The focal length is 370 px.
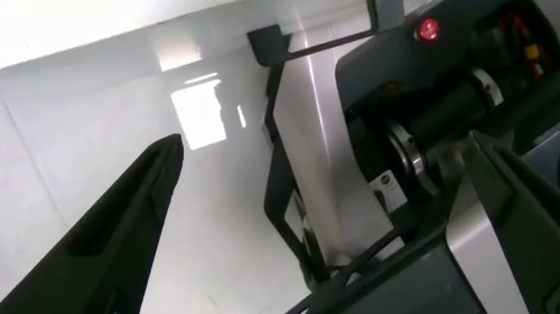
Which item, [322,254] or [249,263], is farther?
[249,263]

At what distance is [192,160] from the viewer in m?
0.679

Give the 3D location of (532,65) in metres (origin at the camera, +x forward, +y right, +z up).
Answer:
(0.538, 0.380, 0.139)

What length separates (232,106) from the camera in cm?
65.0

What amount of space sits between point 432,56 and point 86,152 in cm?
57.2

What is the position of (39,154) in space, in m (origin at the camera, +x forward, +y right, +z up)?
(0.633, -0.401, 0.003)

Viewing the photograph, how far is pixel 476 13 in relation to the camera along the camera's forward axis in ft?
1.595

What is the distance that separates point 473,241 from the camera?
249 millimetres

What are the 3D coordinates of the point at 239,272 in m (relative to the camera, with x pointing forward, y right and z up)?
(0.748, -0.084, -0.236)

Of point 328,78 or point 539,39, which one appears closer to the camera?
point 328,78

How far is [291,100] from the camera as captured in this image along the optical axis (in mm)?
467

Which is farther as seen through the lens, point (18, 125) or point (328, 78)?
point (18, 125)

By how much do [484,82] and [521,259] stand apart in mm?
522

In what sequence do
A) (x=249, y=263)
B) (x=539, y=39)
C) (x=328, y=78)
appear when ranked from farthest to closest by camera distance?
(x=249, y=263) > (x=539, y=39) > (x=328, y=78)

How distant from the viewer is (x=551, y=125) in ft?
0.912

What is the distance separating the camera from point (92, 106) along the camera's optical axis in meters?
0.620

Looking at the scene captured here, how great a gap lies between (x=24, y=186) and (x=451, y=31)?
72.1 cm

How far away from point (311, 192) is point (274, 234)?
0.269 meters

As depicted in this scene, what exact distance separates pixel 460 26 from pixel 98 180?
0.629 m

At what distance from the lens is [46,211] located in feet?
2.181

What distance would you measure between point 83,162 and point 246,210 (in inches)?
11.69

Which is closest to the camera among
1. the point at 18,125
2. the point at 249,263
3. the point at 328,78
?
the point at 328,78

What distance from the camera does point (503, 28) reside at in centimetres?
52.4
